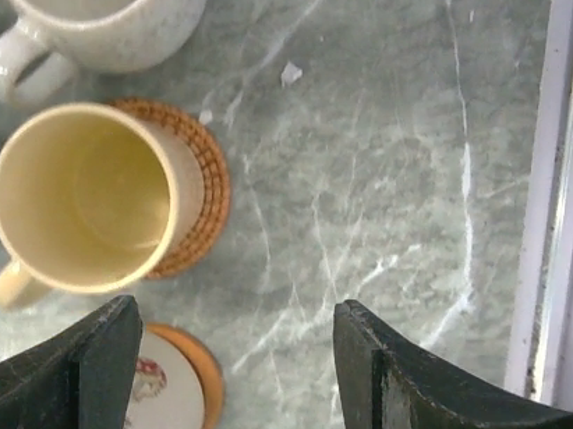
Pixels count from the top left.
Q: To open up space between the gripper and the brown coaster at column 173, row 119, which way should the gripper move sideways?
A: Right.
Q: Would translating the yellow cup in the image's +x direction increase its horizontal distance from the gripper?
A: No.
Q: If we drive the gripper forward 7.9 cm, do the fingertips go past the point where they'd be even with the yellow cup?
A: No.
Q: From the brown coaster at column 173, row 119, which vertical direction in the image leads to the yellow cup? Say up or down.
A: Down.
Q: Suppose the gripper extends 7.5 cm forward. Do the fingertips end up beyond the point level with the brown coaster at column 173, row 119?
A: No.
